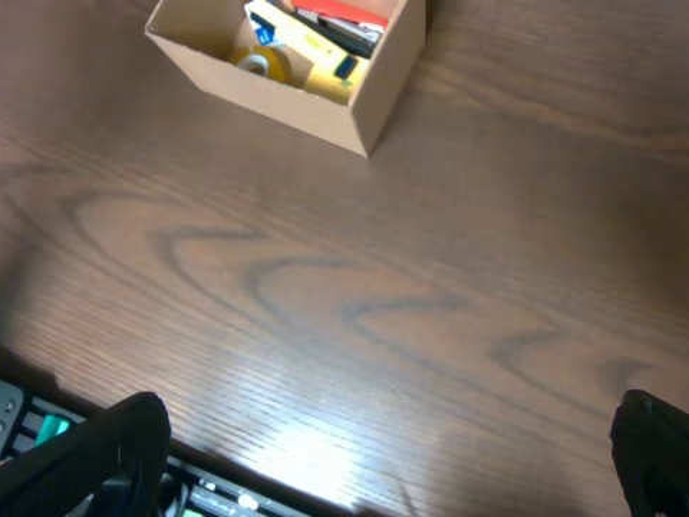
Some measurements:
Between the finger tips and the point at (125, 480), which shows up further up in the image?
The finger tips
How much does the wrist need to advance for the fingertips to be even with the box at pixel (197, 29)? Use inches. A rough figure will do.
Approximately 15 in
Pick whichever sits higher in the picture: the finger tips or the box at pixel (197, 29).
The box at pixel (197, 29)
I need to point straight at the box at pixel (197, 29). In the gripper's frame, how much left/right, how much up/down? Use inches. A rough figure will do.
7 in left, then 3 in up
